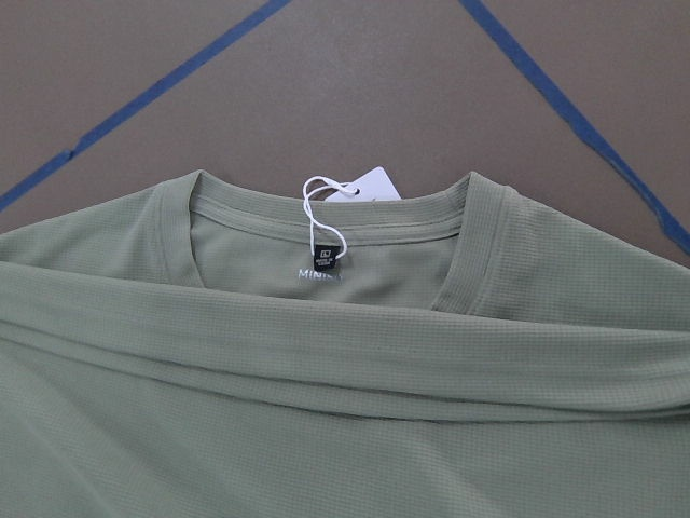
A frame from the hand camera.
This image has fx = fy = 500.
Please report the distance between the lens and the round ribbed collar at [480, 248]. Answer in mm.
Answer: The camera is 270 millimeters from the round ribbed collar at [480, 248].
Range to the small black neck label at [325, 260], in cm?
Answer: It's 29 centimeters away.
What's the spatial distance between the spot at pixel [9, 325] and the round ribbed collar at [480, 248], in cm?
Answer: Just about 29 centimeters.
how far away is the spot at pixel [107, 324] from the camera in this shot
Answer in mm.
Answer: That's 300 millimeters.
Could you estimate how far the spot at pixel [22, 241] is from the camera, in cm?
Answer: It's about 32 centimeters away.
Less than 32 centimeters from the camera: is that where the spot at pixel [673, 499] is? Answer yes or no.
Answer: Yes
